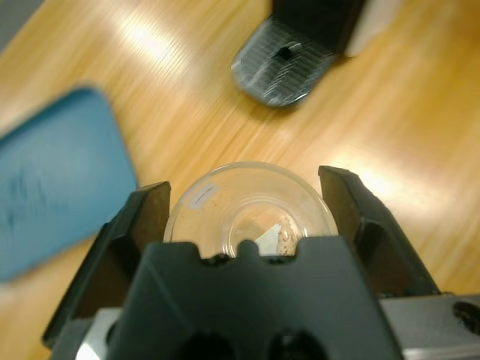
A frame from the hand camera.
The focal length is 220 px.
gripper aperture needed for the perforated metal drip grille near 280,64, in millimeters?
Just about 81 millimeters.
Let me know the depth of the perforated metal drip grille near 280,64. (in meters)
0.219 meters.
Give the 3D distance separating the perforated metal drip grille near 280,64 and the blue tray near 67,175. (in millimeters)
Roughly 268 millimeters in a straight line.
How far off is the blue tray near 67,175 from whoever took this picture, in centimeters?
Maybe 25.9 centimeters.
